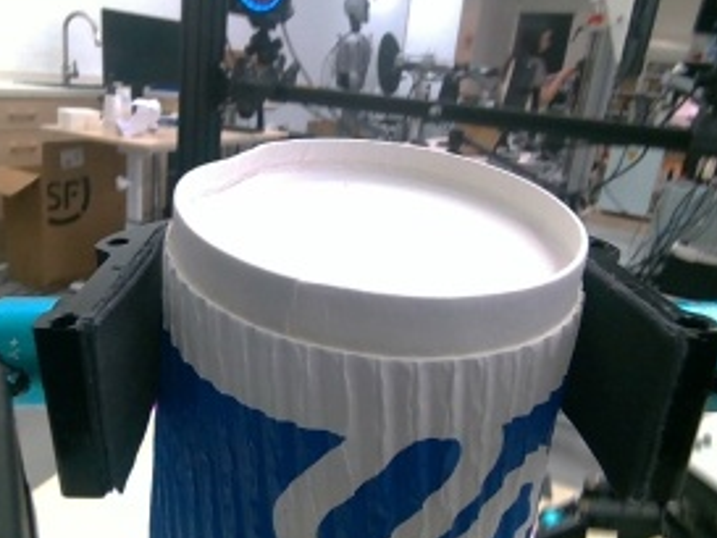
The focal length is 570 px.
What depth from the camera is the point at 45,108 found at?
2521 millimetres

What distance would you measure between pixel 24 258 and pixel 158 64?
1.109 metres

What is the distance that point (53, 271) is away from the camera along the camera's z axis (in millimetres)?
2292

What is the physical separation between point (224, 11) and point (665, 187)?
2707 millimetres

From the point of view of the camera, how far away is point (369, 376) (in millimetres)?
66

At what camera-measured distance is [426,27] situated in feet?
14.224

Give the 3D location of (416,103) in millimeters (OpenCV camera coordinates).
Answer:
(116, -341, 1181)

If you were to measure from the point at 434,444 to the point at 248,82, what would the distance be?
1287 mm

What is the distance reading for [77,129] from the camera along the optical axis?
2.038 metres

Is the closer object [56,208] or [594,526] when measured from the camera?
[594,526]

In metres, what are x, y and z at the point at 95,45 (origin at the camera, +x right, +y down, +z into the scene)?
(-1.560, -1.331, 3.192)

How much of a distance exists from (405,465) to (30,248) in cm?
261.5

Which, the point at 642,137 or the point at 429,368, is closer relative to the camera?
the point at 429,368

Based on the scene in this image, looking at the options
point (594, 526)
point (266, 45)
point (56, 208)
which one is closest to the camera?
point (594, 526)

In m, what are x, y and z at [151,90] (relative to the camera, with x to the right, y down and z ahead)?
(-0.996, -0.859, 2.617)

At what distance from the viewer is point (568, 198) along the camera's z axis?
1648 mm

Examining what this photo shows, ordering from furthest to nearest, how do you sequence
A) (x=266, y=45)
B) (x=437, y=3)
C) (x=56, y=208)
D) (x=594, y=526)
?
(x=437, y=3) → (x=56, y=208) → (x=266, y=45) → (x=594, y=526)

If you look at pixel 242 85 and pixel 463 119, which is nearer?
pixel 463 119

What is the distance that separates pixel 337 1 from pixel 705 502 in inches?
162.97

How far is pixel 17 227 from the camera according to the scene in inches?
89.91

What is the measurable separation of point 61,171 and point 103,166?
19.6 centimetres

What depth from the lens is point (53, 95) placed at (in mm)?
2543

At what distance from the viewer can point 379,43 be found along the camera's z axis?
410.3cm
